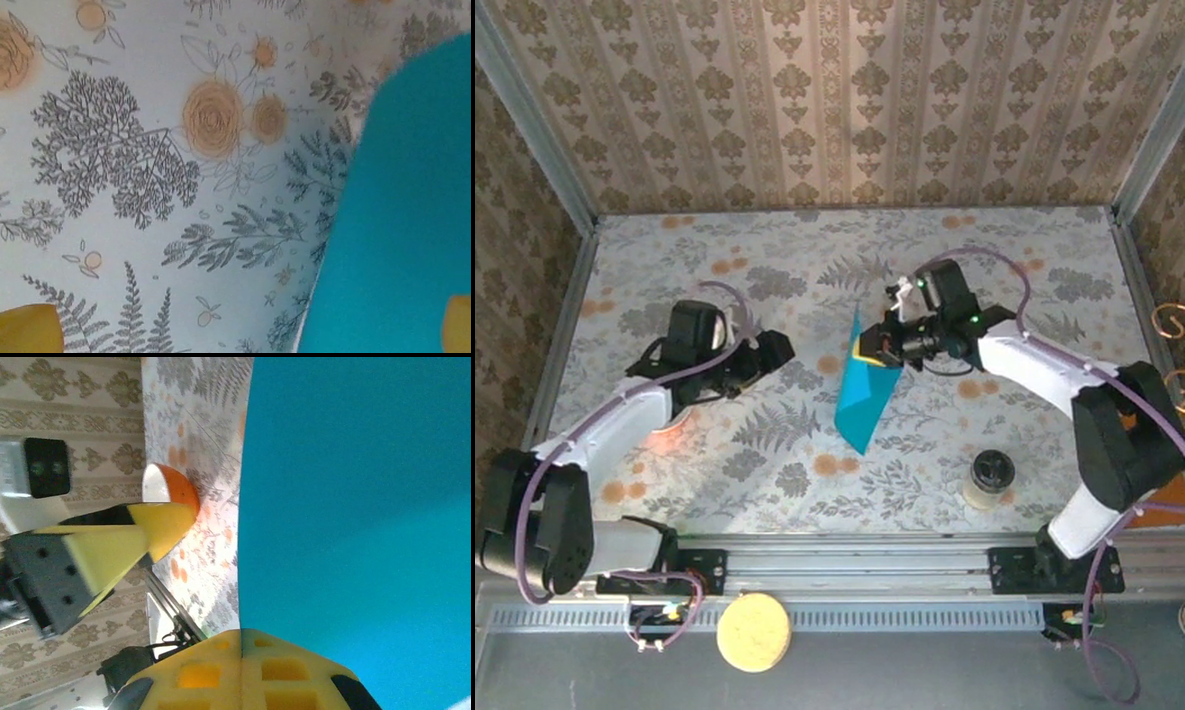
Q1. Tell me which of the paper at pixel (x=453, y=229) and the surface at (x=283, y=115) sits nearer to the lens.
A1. paper at pixel (x=453, y=229)

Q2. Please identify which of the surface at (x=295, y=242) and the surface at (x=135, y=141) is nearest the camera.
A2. surface at (x=135, y=141)

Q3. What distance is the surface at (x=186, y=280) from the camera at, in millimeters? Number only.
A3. 222

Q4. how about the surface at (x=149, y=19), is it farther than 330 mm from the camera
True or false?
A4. False

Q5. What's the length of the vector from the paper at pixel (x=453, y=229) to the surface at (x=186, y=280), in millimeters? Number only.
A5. 126

